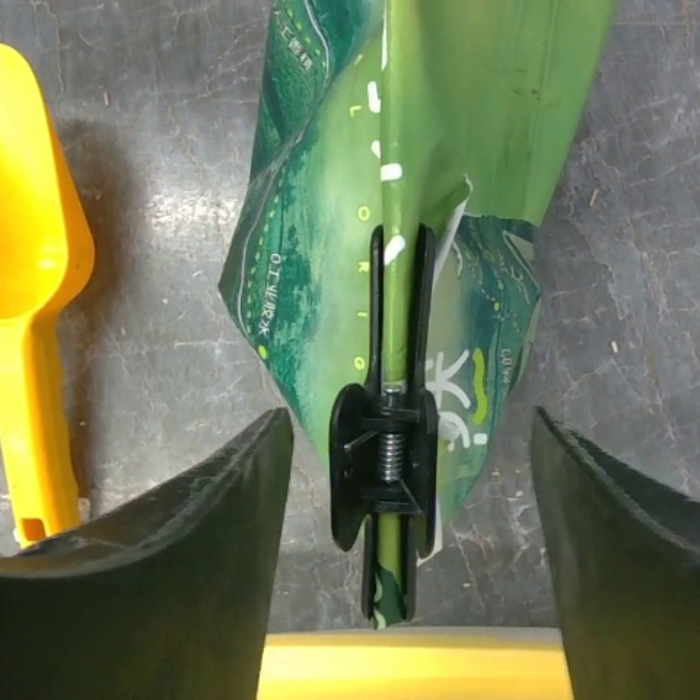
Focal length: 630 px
finger-to-black clip gap:
1.7cm
fingertip advance needed to reach the green pouch:
4.3cm
hand lateral shift for the green pouch:
right by 0.3cm
